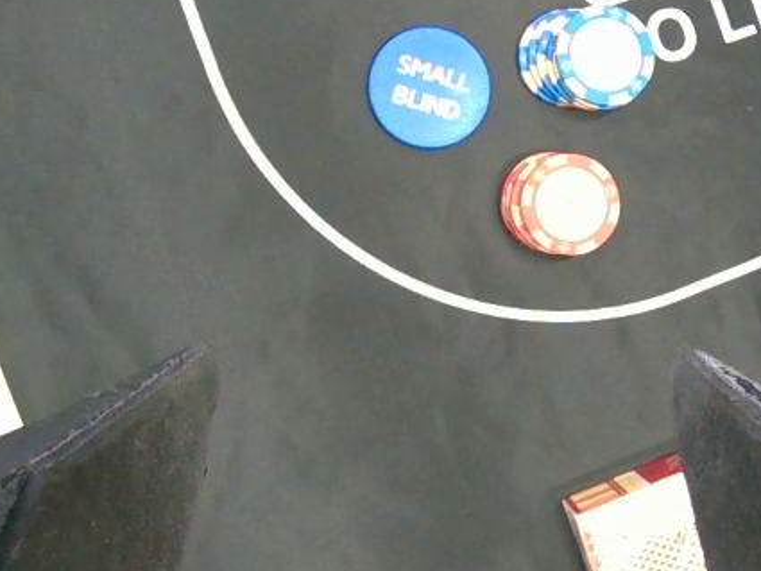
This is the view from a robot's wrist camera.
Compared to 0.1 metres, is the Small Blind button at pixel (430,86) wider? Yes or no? No.
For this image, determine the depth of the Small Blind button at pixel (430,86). The Small Blind button at pixel (430,86) sits about 0.305 metres away.
